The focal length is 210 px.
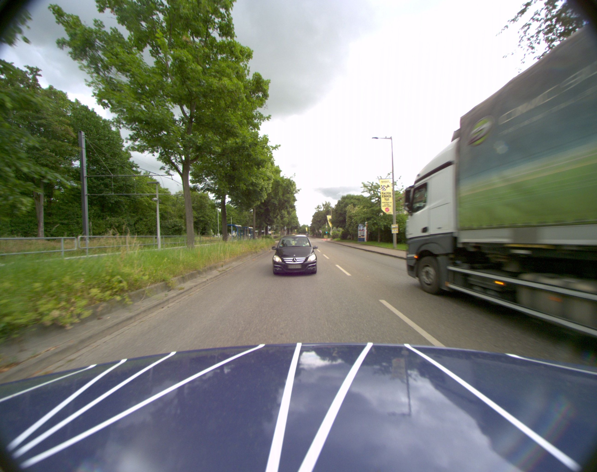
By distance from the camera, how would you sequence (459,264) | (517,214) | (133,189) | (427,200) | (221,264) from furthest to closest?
1. (133,189)
2. (221,264)
3. (427,200)
4. (459,264)
5. (517,214)

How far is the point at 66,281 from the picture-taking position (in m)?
3.64

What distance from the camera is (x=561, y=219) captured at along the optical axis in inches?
102

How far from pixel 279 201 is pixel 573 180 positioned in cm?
2703

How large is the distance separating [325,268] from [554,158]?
8354 millimetres

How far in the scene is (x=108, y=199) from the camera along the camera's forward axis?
868 inches

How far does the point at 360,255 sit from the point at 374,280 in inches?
397

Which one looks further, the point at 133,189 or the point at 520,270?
the point at 133,189

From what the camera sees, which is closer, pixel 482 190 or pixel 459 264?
pixel 482 190

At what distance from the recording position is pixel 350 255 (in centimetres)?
1717

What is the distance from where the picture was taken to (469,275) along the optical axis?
416 cm

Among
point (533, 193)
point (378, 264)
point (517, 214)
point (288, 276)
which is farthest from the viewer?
point (378, 264)

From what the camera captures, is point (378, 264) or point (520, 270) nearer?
point (520, 270)

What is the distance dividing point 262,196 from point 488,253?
14650mm

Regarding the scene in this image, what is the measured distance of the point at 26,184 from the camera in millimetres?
3632

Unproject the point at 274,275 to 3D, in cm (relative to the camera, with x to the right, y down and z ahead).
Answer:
(-96, 139, 794)

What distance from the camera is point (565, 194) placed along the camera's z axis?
253 cm

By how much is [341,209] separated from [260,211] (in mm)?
21015

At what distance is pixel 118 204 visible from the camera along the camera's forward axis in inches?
953

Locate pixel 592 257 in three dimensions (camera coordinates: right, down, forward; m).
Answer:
(3.31, 0.22, 2.37)

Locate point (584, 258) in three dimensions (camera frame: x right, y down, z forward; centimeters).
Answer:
(328, 23, 242)

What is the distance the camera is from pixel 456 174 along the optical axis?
177 inches

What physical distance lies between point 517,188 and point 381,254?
1497cm
